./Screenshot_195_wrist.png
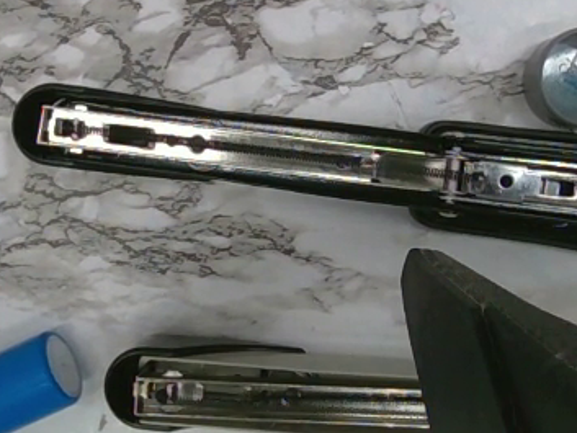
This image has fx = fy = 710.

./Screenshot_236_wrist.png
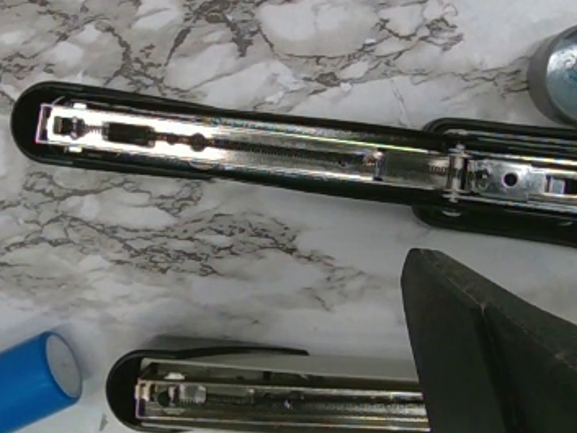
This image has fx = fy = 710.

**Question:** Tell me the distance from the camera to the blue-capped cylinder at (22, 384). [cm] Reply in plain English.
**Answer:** The depth is 23.3 centimetres.

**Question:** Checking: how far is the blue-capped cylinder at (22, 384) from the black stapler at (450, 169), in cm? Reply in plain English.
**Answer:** Best guess: 15.6 centimetres.

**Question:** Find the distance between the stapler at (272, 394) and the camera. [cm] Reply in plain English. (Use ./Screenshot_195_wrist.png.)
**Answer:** 23.3 centimetres or so.

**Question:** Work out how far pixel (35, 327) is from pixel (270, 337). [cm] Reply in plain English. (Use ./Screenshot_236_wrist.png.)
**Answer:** Just about 8.7 centimetres.

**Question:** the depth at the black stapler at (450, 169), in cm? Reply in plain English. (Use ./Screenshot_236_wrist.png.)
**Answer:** The black stapler at (450, 169) sits about 22.2 centimetres away.

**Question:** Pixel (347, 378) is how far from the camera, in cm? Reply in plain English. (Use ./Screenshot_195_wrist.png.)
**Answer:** The depth is 23.3 centimetres.

